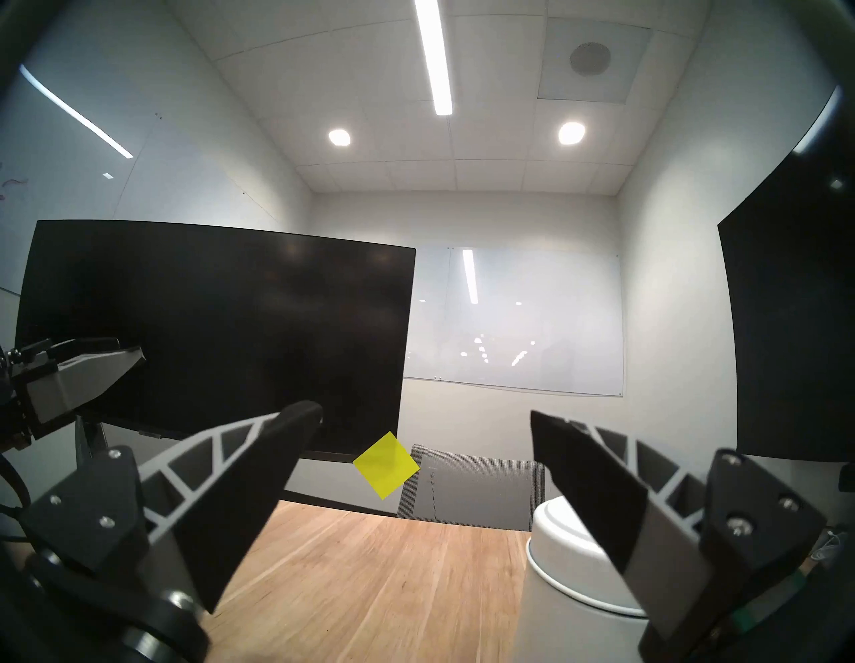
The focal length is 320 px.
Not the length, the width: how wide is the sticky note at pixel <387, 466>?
About 7.7 cm
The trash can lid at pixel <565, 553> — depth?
About 17.8 cm
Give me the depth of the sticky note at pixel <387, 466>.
About 49.9 cm
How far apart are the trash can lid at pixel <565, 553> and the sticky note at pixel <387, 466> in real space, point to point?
About 36.1 cm
